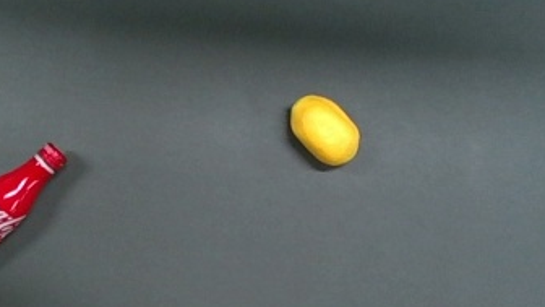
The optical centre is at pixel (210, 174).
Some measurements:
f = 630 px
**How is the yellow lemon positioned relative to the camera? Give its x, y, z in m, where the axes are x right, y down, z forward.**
0.120, -0.046, 0.652

